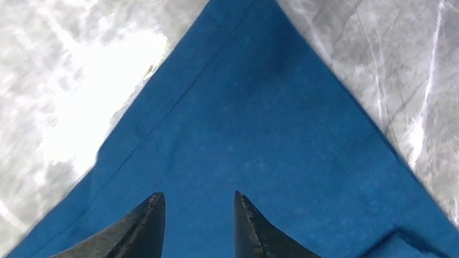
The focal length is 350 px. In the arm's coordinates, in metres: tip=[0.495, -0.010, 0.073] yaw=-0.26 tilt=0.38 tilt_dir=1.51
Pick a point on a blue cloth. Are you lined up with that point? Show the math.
Blue cloth: at (243, 112)
Going straight down, the gripper lands at: (209, 144)
Error right in the picture ≈ 0.019 m
Error up in the picture ≈ 0.019 m
Picture right, in the arm's axes = (cos(yaw), sin(yaw)) = (cos(-0.26), sin(-0.26)) = (0.966, -0.257)
Picture up, in the arm's axes = (-sin(yaw), cos(yaw)) = (0.257, 0.966)
Move = error right × picture right + error up × picture up = 0.019 × (0.966, -0.257) + 0.019 × (0.257, 0.966) = (0.023, 0.013) m
New position = tip + move = (0.495, -0.010) + (0.023, 0.013) = (0.518, 0.003) m
Distance to move = √(0.023² + 0.013²) = 0.026 m
Lined up (within 0.02 m)? 0.026 ≥ 0.02, so no
